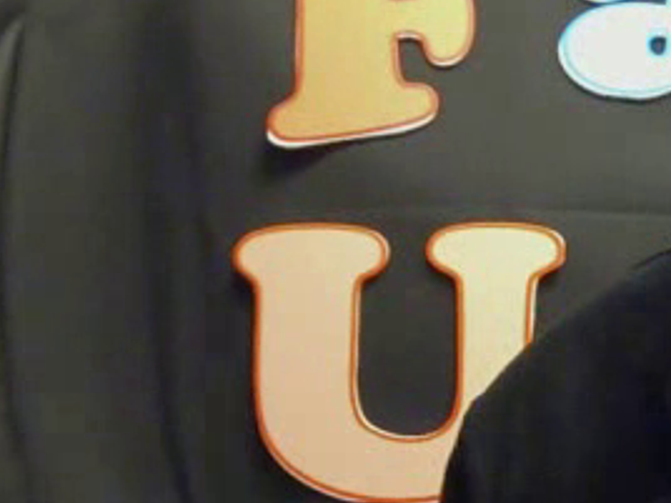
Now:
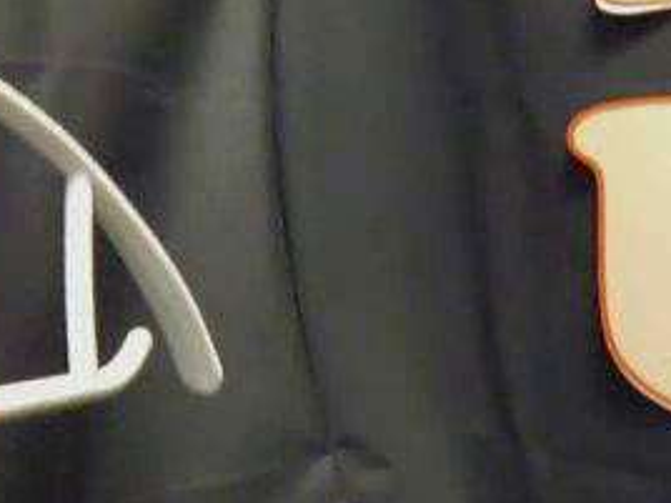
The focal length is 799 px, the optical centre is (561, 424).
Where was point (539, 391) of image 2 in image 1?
[211, 472]
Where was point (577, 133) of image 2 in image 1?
[242, 253]
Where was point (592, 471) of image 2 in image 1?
out of view
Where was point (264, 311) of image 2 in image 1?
out of view
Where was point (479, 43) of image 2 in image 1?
[172, 168]
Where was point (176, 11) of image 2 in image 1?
out of view
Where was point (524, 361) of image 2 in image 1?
[192, 443]
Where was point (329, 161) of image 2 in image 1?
[43, 267]
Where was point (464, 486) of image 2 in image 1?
out of view
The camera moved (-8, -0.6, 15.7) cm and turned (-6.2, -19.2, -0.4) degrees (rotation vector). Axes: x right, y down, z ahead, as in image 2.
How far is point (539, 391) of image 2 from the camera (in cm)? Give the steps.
Same point in image 1: (211, 472)
Lens distortion: too large to triangulate
Depth ≈ 73.4 cm
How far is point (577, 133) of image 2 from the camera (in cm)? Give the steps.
Same point in image 1: (242, 253)
Lens distortion: too large to triangulate
Depth ≈ 65.2 cm
